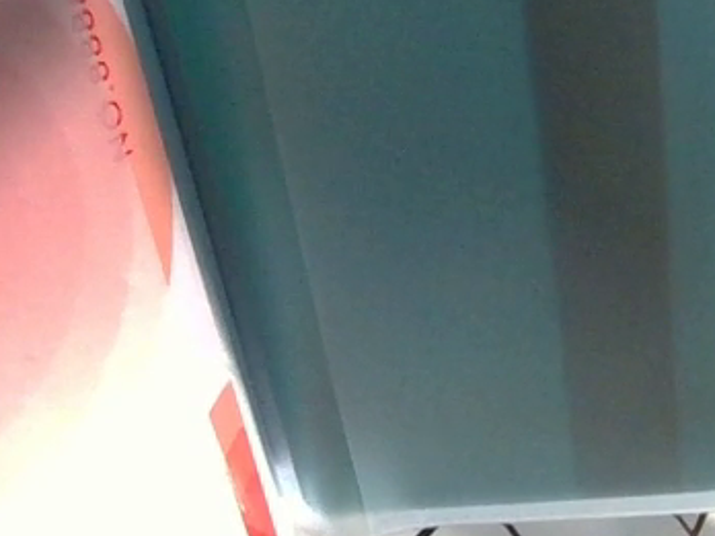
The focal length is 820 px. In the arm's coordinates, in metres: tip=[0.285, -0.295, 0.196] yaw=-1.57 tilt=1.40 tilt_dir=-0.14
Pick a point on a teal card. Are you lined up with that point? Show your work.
Teal card: pixel (440, 97)
Spot straight below the gripper: (449, 487)
Gap right in the image ≈ -0.029 m
Gap up in the image ≈ 0.016 m
Image right, in the arm's axes = (cos(yaw), sin(yaw)) = (cos(-1.57), sin(-1.57)) = (0.001, -1.000)
Image up, in the arm's axes = (-sin(yaw), cos(yaw)) = (1.000, 0.001)
Move = gap right × image right + gap up × image up = -0.029 × (0.001, -1.000) + 0.016 × (1.000, 0.001) = (0.016, 0.029) m
Target = tip + move = (0.285, -0.295) + (0.016, 0.029) = (0.301, -0.266) m
Distance to move = √(0.016² + 0.029²) = 0.033 m
Lined up (within 0.02 m)? 0.033 ≥ 0.02, so no
